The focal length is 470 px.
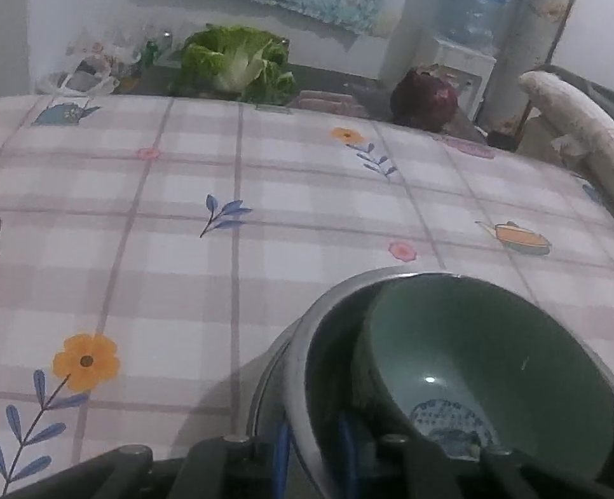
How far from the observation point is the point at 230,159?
15.57 inches

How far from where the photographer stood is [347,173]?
416mm

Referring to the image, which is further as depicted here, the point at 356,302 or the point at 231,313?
the point at 231,313

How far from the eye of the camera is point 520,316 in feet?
0.688

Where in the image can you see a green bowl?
(477, 375)

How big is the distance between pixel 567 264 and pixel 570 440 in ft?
0.860

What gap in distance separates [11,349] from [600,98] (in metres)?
0.942

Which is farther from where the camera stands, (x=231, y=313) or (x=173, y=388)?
(x=231, y=313)

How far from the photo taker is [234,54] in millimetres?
607

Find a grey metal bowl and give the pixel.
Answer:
[318, 381]

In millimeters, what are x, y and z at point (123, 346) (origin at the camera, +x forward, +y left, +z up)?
(230, 96, -49)

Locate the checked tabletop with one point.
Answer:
(159, 229)

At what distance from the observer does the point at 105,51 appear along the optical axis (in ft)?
5.353

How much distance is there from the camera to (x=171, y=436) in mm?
198

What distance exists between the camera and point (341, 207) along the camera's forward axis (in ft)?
1.215

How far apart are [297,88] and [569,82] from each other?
51.8 centimetres

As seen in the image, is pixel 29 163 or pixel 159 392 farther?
pixel 29 163

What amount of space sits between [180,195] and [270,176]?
80mm

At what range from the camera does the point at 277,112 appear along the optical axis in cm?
49.4

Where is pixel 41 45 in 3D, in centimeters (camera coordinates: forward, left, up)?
(140.9, 95.0, 76.5)
